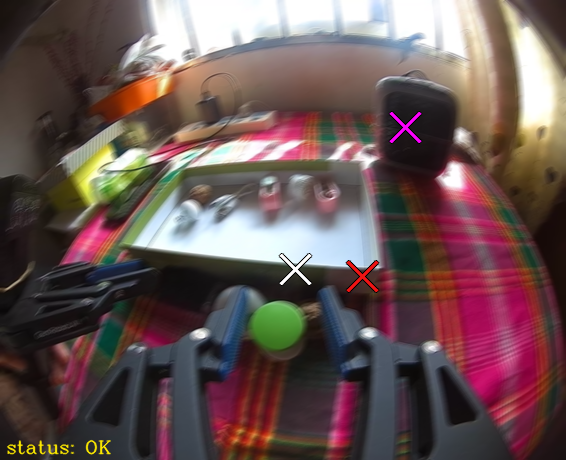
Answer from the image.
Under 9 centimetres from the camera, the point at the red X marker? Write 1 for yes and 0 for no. 0
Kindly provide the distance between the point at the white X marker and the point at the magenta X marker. About 23 centimetres
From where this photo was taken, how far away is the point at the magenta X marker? About 22 centimetres
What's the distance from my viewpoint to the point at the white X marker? About 15 centimetres
